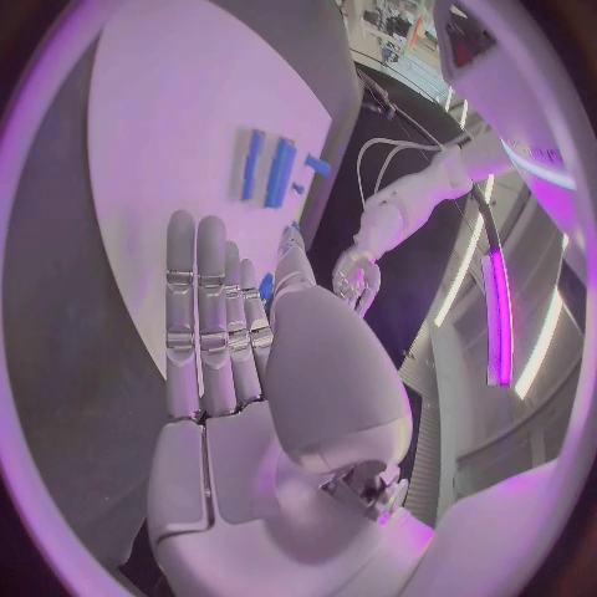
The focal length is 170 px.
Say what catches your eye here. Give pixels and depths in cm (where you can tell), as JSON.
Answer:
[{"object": "board", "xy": [162, 112]}, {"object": "bars", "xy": [279, 172], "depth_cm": 16.3}]

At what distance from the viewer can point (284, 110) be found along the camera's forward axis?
0.140 metres

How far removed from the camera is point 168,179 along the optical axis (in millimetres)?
77

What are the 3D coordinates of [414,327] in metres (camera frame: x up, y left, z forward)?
(-0.175, -0.891, 1.021)

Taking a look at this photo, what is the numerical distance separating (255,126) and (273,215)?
13.1 centimetres

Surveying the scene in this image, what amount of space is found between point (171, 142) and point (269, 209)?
16.9 centimetres

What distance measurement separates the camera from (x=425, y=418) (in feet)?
3.243

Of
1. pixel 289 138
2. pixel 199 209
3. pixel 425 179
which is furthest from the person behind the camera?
pixel 425 179

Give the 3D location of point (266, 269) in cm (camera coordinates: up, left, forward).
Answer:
(4.7, 5.2, 34.2)

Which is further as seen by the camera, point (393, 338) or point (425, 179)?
point (393, 338)

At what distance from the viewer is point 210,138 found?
90 millimetres

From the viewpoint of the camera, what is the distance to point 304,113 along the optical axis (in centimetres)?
17.5

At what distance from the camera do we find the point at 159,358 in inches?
5.44

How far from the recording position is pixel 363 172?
60.4 centimetres

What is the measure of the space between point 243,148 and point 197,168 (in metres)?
0.049

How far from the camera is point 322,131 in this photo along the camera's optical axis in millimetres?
257

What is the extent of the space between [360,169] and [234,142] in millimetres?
695

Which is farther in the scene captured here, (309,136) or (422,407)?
(422,407)
